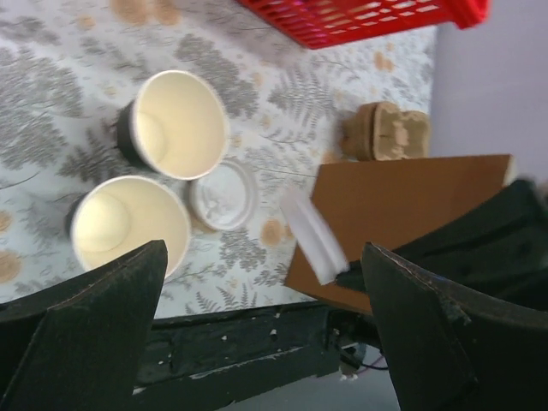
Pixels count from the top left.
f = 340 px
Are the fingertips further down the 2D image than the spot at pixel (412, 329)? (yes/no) No.
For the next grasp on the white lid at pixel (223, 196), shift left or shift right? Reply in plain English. With the gripper as reference, the white lid at pixel (223, 196) sits to the left.
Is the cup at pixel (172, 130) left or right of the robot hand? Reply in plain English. For alignment with the cup at pixel (172, 130), the direction of travel is left.
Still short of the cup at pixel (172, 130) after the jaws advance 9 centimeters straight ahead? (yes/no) Yes.
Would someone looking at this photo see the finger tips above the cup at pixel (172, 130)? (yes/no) No.
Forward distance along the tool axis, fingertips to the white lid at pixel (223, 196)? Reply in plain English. To be level with the white lid at pixel (223, 196), the gripper must still advance 19.5 centimeters.
